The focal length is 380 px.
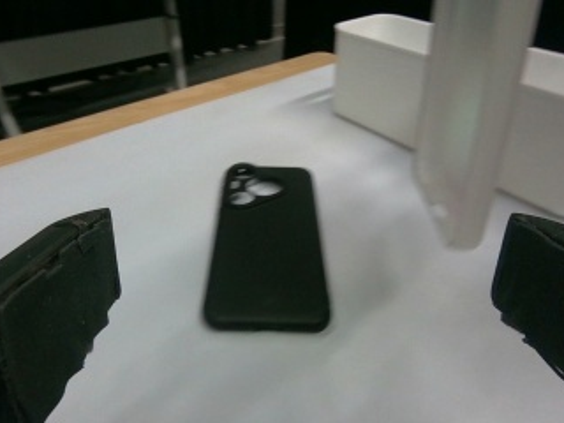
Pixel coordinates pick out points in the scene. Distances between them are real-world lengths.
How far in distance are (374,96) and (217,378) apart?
31.0cm

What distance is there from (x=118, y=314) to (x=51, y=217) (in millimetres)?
118

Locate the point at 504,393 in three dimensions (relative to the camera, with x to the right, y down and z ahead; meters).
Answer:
(0.118, 0.097, 0.204)

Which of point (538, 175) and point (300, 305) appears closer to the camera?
point (300, 305)

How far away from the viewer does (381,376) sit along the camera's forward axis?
208 millimetres

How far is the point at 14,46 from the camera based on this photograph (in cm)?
135.1

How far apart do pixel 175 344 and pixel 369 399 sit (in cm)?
11.0

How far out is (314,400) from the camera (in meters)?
0.196

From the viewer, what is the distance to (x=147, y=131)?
0.404m

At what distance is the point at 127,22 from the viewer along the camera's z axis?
62.21 inches

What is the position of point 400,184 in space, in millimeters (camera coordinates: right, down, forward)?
(107, -25, 348)

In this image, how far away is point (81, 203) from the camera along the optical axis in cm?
30.8

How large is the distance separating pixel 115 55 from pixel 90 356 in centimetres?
170.3

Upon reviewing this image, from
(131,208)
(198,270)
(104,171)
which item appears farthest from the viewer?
(104,171)

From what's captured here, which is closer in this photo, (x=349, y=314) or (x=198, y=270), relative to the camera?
(x=349, y=314)

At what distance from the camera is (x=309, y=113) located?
1.483 feet

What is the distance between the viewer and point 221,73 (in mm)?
2210

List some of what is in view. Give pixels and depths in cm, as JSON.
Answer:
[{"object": "black phone case", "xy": [268, 247], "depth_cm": 26.4}]
